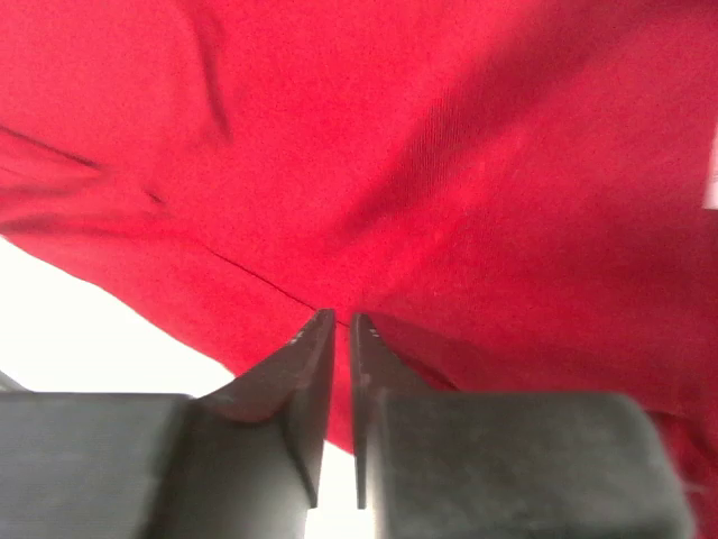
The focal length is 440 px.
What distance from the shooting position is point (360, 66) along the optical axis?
0.472 ft

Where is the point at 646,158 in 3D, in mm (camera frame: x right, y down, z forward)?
(71, -29, 107)

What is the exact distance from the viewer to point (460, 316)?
14.6cm

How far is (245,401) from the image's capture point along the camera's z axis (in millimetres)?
76

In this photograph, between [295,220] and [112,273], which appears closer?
[295,220]

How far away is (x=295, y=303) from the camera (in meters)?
0.188

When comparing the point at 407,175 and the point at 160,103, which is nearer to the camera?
the point at 407,175

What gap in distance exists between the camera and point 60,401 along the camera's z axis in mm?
35

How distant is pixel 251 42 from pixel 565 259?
5.35 inches

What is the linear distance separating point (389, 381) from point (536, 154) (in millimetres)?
77

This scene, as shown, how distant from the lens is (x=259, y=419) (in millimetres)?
68

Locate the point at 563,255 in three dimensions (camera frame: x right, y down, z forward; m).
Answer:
(0.058, -0.006, 0.123)

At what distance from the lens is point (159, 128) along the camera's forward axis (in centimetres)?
20.4

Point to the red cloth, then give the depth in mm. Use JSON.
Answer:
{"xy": [449, 170], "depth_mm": 136}

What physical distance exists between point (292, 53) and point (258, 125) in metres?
0.031

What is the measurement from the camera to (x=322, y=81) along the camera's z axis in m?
0.153

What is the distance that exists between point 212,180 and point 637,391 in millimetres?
177

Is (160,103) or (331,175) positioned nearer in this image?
(331,175)
